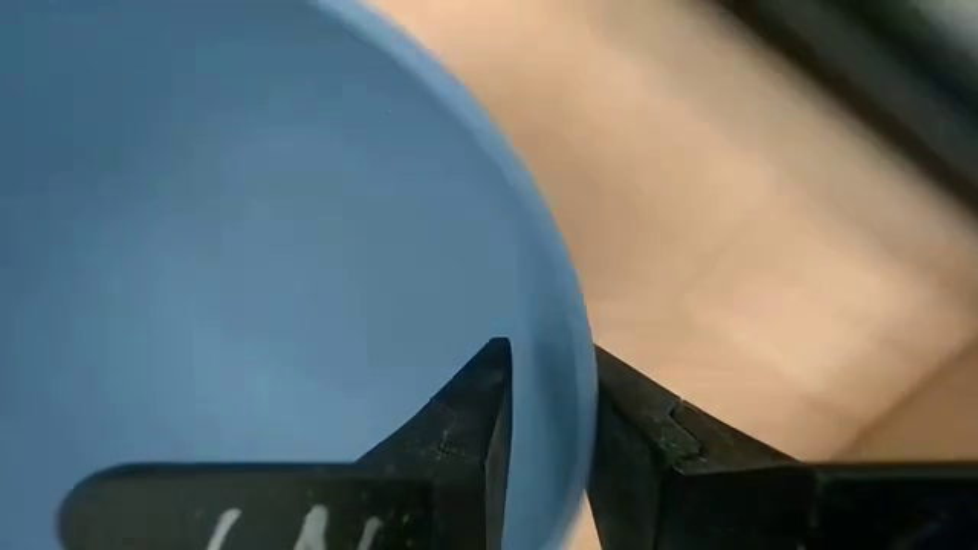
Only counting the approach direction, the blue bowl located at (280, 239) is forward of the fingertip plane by 3.0 cm.
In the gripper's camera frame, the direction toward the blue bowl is up.
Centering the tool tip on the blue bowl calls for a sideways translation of 6.7 cm left.
